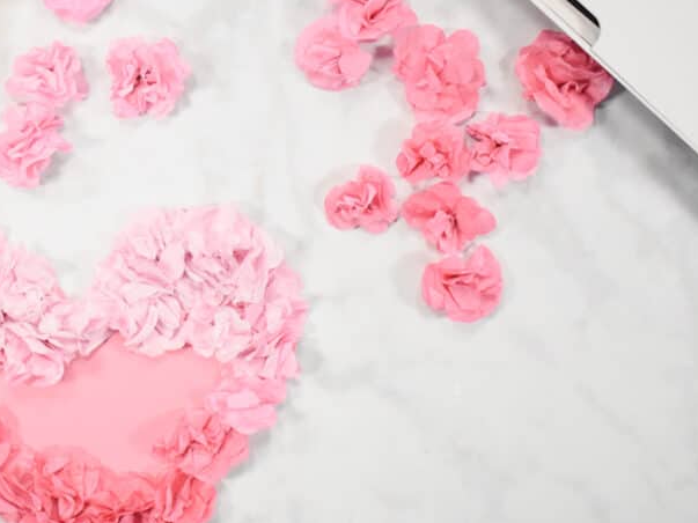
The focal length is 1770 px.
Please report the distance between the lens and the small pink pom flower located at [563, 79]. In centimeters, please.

I'd estimate 90.3 centimeters.

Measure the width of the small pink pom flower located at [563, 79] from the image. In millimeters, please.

Close to 51 millimeters.

